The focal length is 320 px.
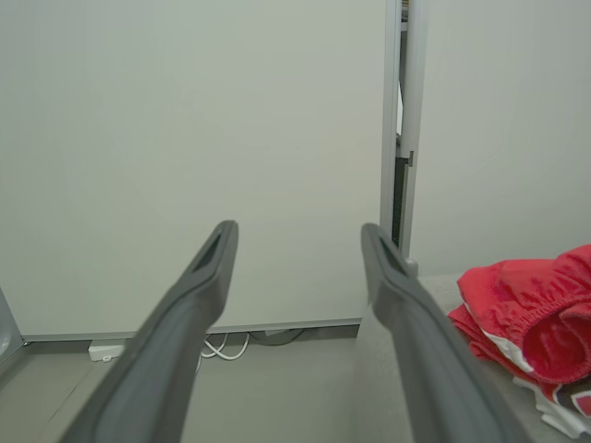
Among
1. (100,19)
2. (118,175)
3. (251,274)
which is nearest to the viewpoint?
(100,19)

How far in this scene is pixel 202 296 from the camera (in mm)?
81

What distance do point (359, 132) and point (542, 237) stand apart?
523 millimetres

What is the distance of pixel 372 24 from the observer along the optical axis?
579mm

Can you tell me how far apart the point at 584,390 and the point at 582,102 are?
0.672 meters

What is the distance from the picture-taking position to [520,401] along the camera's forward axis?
0.260 m

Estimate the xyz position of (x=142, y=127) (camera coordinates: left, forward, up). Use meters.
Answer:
(0.315, 0.645, 0.193)

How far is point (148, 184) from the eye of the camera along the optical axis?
0.687m

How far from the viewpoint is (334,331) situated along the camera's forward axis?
2.916 feet

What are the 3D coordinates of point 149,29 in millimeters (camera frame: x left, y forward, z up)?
(276, 581, 363)

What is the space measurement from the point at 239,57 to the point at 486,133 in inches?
20.90

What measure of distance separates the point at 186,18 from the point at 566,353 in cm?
72.2

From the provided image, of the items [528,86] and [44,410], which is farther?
[44,410]

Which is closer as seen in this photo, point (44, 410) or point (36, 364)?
point (44, 410)

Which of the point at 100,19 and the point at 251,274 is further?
the point at 251,274

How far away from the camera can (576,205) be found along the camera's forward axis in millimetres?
701

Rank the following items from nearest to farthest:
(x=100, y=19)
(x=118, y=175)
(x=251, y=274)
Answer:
(x=100, y=19) → (x=118, y=175) → (x=251, y=274)

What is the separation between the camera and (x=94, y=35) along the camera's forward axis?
58.4 cm

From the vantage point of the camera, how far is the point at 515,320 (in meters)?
0.251

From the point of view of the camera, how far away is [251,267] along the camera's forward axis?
762mm

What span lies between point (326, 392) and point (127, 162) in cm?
66.7

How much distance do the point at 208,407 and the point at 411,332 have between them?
0.761m

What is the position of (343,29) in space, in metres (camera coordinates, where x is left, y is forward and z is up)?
(-0.091, 0.583, 0.366)
